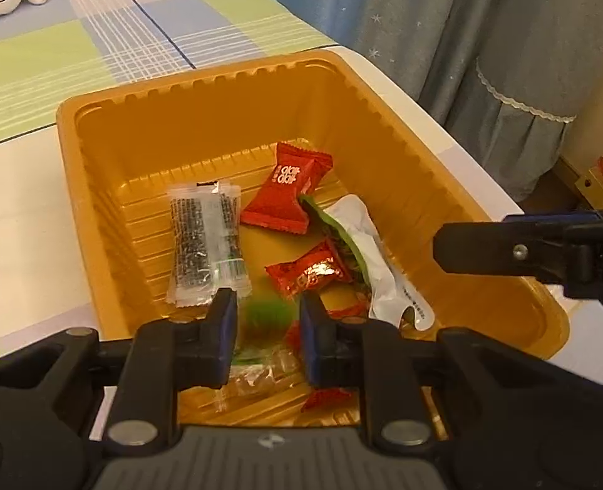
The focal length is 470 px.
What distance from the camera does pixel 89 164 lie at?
0.849 ft

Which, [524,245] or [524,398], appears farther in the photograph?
[524,245]

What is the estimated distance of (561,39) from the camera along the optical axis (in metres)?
0.99

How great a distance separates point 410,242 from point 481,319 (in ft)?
0.23

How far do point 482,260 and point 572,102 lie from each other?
130.9 cm

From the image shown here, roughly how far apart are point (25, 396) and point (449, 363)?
7.9 centimetres

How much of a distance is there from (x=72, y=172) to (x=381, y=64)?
1249mm

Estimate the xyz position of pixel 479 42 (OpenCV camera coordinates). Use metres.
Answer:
(0.541, -0.583, 1.229)

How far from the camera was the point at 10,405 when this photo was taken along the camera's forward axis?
6.1cm

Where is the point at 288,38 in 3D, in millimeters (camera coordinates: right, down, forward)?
(-12, -217, 461)

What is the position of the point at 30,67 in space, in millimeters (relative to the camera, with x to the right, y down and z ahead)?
(-265, -168, 379)

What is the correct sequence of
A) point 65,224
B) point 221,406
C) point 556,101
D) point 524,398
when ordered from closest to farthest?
point 524,398 < point 221,406 < point 65,224 < point 556,101

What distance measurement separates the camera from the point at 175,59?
0.41m

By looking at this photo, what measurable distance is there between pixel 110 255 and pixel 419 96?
1.41 m

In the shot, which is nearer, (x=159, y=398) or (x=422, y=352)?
(x=159, y=398)

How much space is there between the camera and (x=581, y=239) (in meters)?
0.11

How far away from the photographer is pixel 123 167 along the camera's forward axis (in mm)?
310

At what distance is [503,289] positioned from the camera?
24.8 centimetres

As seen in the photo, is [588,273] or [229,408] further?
[229,408]

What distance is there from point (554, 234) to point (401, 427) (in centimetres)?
9.0

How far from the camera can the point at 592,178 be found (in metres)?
1.27

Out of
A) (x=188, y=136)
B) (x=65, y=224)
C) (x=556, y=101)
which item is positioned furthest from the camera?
(x=556, y=101)

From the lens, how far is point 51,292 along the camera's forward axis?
260 millimetres
